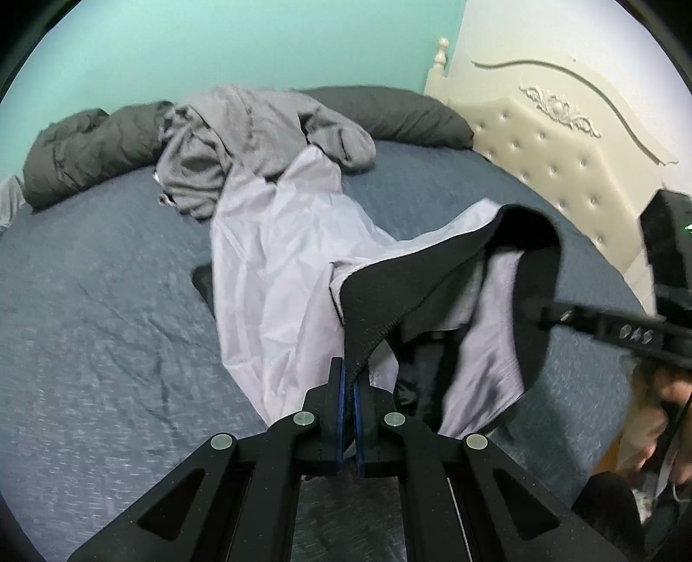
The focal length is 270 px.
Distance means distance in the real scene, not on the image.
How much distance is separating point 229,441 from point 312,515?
202mm

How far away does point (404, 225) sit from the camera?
1.567 ft

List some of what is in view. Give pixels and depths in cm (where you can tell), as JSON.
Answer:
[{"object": "crumpled grey hoodie", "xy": [260, 130], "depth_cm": 45.6}, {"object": "dark grey bolster", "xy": [87, 147]}, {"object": "cream tufted headboard", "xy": [562, 143]}, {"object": "black waistband", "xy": [433, 268]}]

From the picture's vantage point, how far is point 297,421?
0.076m

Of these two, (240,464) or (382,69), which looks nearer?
(240,464)

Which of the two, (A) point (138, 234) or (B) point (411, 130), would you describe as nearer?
(A) point (138, 234)

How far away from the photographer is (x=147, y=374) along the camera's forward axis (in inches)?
9.09

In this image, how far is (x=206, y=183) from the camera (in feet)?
1.391

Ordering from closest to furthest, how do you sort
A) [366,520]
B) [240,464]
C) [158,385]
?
[240,464], [366,520], [158,385]

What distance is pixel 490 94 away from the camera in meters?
0.788

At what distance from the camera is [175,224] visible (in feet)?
1.327

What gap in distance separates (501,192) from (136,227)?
95.0 centimetres

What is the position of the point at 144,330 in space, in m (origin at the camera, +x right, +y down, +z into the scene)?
(-0.253, 0.048, 0.264)

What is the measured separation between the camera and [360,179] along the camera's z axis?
0.581 m

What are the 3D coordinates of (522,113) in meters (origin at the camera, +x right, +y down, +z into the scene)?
(0.700, -0.706, 0.692)

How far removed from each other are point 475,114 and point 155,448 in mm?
1397

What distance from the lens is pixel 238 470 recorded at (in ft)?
0.198
